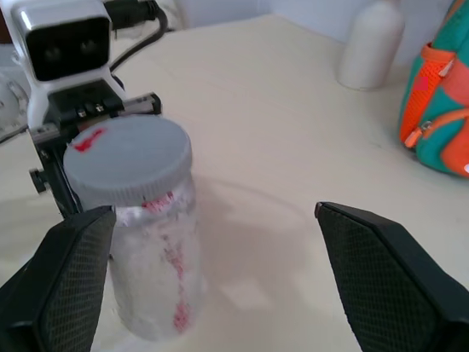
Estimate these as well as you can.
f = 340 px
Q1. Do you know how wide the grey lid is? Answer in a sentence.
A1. The estimated width of the grey lid is 5.1 centimetres.

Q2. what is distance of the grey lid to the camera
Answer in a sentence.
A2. The picture puts the grey lid at a depth of 13.8 centimetres.

